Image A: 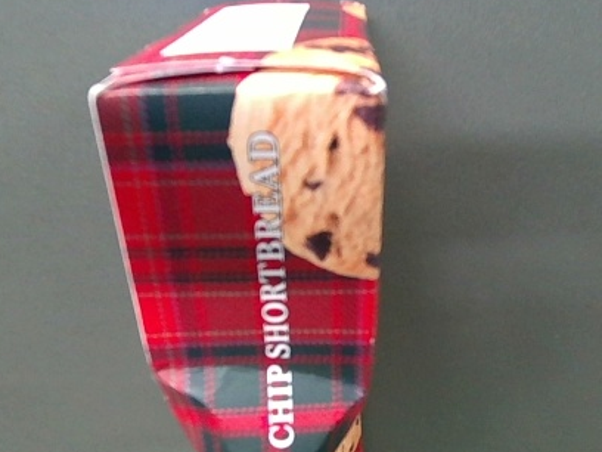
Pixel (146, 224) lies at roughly 0.09 m from the camera.
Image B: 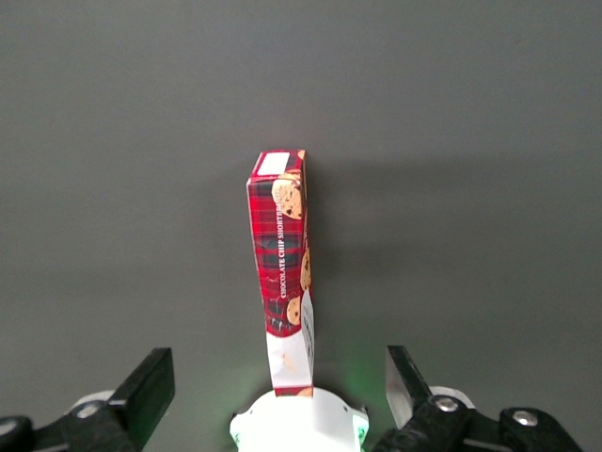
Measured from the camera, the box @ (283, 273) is 0.30 m away.
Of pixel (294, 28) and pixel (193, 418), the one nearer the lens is pixel (294, 28).
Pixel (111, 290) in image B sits 0.44 m from the camera.
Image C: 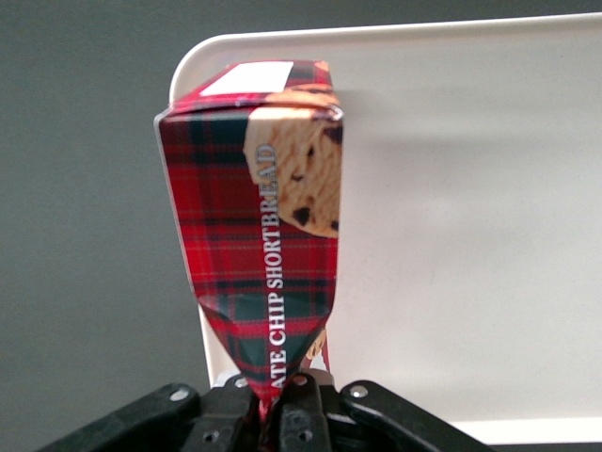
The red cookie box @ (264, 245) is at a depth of 0.09 m.
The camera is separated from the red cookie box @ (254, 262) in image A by 0.09 m.
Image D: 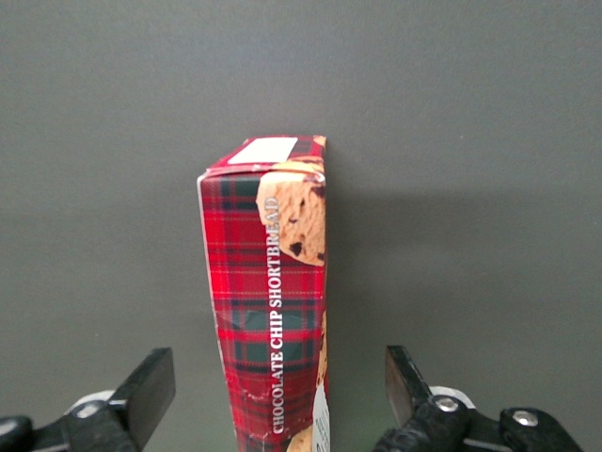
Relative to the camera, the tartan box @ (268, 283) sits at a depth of 0.12 m.
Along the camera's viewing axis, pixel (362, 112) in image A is 0.08 m out.
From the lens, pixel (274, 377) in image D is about 0.14 m away.
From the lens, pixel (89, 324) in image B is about 0.46 m away.
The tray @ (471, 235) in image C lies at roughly 0.19 m from the camera.
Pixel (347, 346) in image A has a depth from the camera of 0.09 m.
